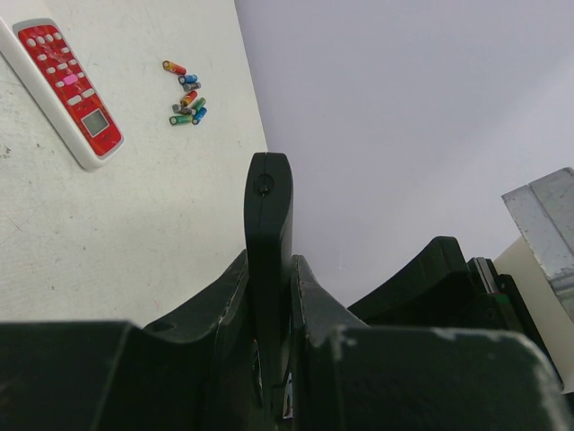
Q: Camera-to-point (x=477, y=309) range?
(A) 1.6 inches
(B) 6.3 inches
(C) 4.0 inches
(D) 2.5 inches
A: (B) 6.3 inches
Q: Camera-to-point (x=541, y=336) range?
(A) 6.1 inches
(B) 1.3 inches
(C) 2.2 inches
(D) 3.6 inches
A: (A) 6.1 inches
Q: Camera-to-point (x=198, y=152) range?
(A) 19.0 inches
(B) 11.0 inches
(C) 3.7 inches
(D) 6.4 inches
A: (A) 19.0 inches
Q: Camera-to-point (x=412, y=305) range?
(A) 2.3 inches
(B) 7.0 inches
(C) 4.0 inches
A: (B) 7.0 inches
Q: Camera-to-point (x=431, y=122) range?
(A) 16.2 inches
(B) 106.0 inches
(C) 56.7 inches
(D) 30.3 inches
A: (D) 30.3 inches
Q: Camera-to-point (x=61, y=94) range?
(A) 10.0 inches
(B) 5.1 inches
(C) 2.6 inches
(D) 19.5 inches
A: (A) 10.0 inches
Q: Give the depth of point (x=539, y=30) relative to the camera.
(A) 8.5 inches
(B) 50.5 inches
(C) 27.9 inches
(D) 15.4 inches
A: (C) 27.9 inches
